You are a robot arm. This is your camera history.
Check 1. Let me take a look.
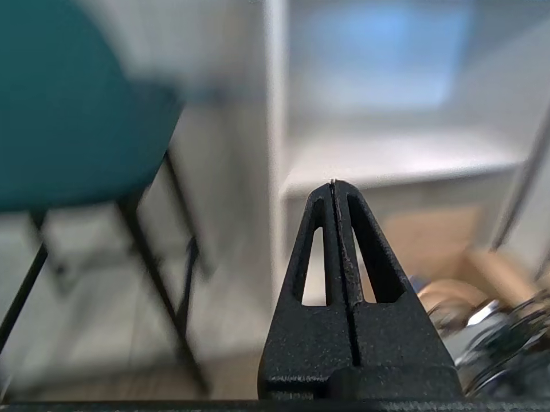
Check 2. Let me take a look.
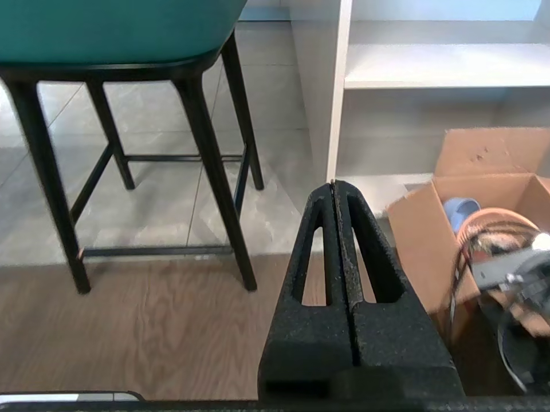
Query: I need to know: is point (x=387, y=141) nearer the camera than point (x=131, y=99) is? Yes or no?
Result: yes
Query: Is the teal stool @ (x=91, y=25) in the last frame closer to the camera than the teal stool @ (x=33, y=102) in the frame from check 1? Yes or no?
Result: no
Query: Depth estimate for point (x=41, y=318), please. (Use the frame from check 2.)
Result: about 884 mm
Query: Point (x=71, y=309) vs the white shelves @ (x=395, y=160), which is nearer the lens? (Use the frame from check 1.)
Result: the white shelves @ (x=395, y=160)
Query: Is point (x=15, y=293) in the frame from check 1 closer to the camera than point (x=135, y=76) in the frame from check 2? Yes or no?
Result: no
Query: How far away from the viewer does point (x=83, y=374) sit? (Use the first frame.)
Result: about 915 mm
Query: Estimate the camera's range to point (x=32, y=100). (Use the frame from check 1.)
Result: about 411 mm
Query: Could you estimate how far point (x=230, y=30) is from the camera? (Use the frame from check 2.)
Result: about 588 mm
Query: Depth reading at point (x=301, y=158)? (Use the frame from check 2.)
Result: about 1286 mm
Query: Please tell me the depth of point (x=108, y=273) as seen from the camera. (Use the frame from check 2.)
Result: about 967 mm
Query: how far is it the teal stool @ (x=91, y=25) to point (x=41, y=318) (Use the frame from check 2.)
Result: about 699 mm
